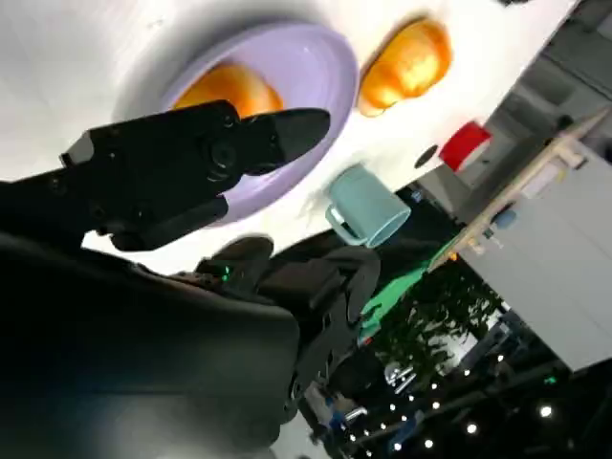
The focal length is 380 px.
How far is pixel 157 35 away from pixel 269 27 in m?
0.062

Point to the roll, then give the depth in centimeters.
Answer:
(225, 90), 22.5 centimeters

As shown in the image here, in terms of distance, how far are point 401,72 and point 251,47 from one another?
16.3 cm

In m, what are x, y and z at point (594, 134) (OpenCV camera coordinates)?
(1.408, -0.483, 1.811)

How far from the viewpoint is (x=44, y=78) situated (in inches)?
7.08

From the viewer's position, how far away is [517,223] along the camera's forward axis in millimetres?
2241

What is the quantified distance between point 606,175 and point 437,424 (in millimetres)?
3465

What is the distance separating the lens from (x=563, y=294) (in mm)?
2268

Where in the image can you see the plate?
(315, 57)

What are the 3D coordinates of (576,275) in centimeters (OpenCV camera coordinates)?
(157.1, 25.0, 215.8)

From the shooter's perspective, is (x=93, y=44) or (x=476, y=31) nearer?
(x=93, y=44)

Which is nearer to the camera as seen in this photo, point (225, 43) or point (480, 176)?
point (225, 43)

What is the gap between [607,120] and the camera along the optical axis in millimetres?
1796

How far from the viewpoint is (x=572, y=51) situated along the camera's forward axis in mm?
1952

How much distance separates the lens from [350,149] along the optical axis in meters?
0.466

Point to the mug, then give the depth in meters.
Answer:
(368, 207), 0.489 meters

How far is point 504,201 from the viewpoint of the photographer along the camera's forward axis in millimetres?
1984

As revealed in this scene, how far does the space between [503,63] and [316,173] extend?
373mm

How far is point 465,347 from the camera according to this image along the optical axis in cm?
414.6

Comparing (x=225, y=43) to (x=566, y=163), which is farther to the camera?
(x=566, y=163)
